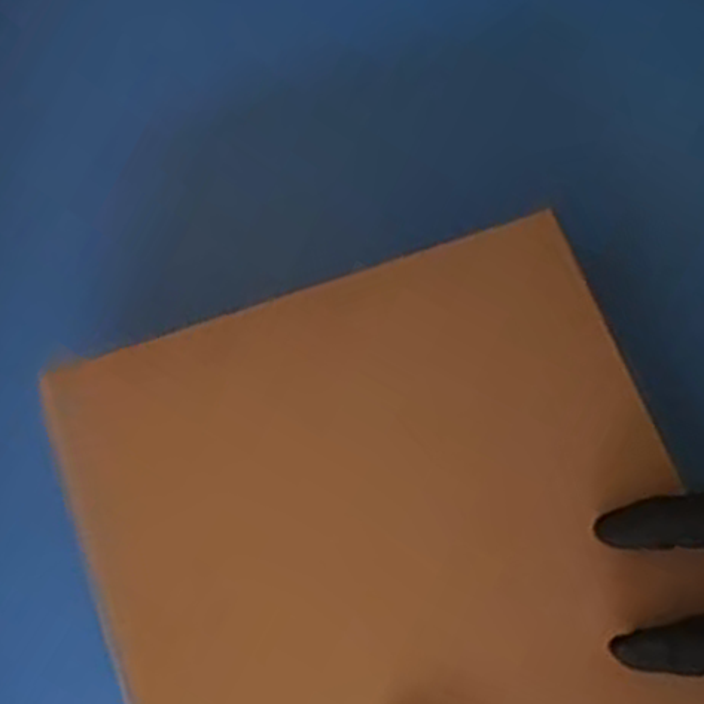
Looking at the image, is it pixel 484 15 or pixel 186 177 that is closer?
pixel 484 15

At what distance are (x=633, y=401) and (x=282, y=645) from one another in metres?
0.162

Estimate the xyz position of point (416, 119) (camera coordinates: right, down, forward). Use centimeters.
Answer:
(3.9, -14.0, 66.0)

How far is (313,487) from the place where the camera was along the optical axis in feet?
1.343

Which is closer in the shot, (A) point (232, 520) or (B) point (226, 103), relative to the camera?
(A) point (232, 520)

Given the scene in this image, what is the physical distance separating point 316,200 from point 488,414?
342mm

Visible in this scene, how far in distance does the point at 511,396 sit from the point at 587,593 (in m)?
0.082

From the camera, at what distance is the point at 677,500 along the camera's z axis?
0.384 metres

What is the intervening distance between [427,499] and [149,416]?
11.3 cm

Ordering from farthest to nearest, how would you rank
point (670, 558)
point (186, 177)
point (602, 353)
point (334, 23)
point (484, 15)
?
point (186, 177) → point (334, 23) → point (484, 15) → point (602, 353) → point (670, 558)

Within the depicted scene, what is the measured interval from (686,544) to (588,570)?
0.036 meters

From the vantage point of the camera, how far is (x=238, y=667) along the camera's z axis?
0.381 metres

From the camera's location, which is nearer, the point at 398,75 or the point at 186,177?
the point at 398,75

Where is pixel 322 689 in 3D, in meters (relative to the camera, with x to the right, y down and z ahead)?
(-0.011, 0.122, 0.380)

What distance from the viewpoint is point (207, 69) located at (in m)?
0.697

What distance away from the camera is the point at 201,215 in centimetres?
75.2

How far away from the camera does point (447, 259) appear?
0.438m

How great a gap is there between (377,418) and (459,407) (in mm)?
33

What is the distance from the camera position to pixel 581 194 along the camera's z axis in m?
0.654

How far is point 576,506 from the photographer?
1.301 feet

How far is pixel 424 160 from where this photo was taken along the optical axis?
67.6 centimetres

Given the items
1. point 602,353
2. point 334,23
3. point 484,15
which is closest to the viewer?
point 602,353

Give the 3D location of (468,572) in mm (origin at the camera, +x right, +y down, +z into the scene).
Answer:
(43, 81, 391)
